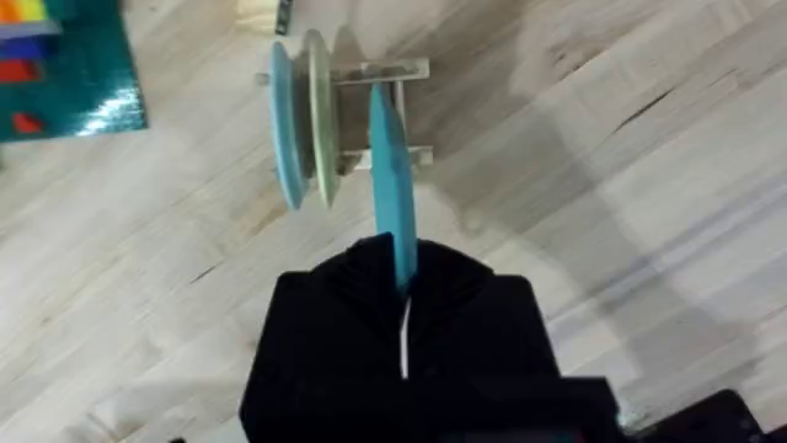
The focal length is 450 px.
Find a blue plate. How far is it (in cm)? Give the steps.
Location: (293, 182)
Opposite edges: (276, 42), (295, 208)
Apparent size = sqrt((295 - 276)^2 + (208 - 42)^2) = 167 px
Actual size: about 10.6 cm
Distance from the camera = focal length * actual size / apparent size = 450 * 10.6 / 167 = 28.6 cm
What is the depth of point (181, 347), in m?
0.445
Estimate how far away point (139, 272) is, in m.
0.424
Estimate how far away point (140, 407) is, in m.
0.468
